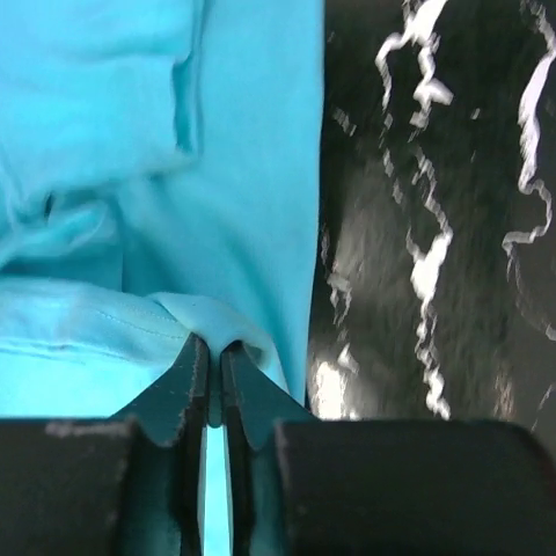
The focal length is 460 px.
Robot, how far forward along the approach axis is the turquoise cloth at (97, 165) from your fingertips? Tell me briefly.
3.2 inches along the approach axis.

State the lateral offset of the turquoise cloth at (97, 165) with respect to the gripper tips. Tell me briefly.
Just about 2.0 inches to the left.

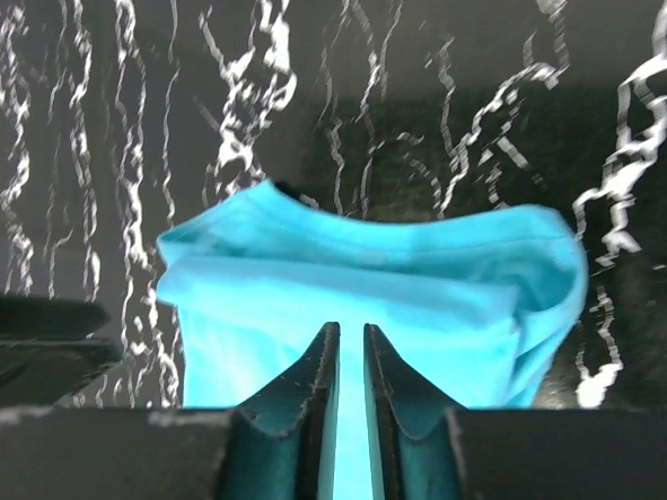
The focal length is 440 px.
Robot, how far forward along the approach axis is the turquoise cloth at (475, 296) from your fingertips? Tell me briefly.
1.4 inches along the approach axis.

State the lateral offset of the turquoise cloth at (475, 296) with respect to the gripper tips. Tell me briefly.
Just about 2.1 inches to the right.

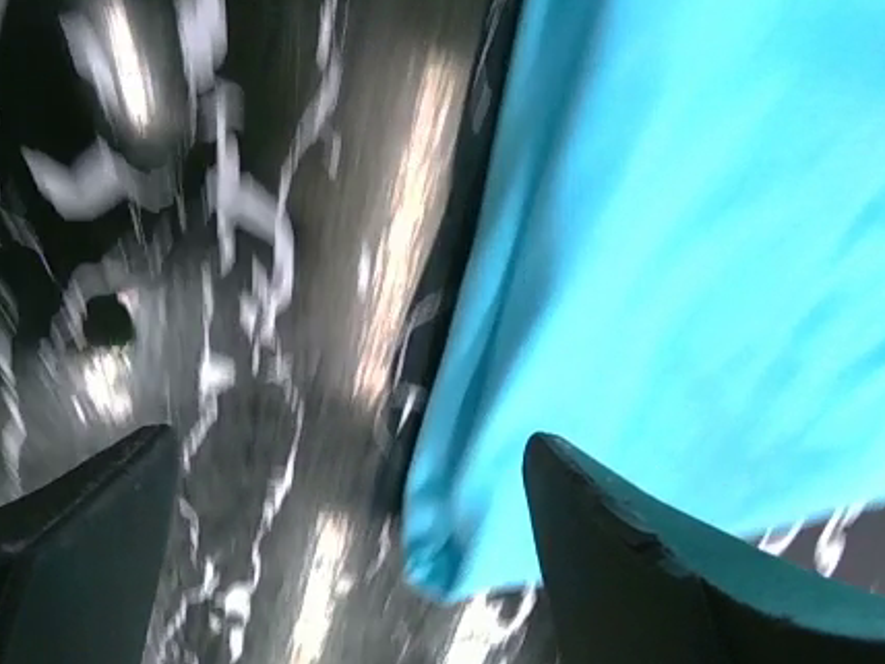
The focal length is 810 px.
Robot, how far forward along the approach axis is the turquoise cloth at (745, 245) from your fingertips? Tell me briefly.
2.3 inches along the approach axis.

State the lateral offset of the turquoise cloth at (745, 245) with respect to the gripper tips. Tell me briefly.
Just about 3.6 inches to the right.

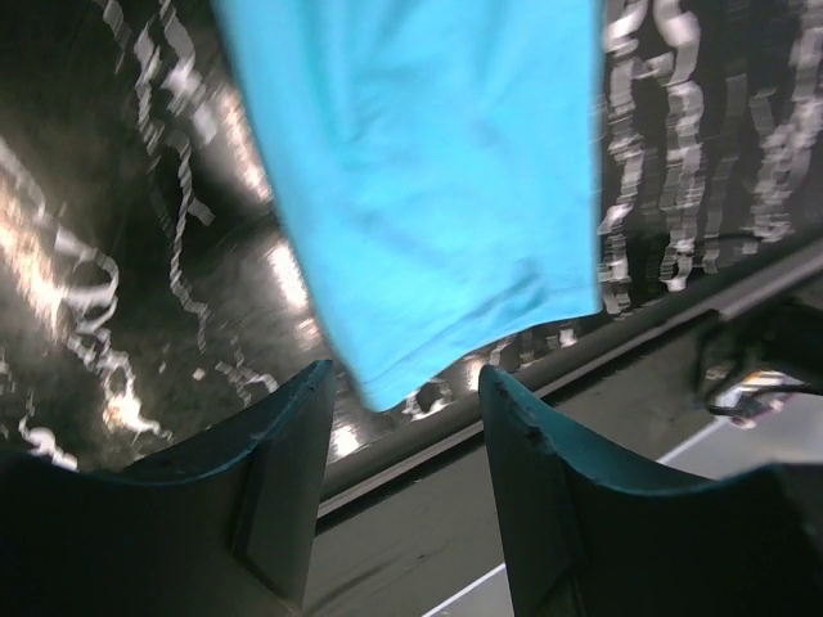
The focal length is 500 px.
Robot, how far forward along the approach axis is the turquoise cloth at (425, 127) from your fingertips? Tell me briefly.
4.9 inches along the approach axis.

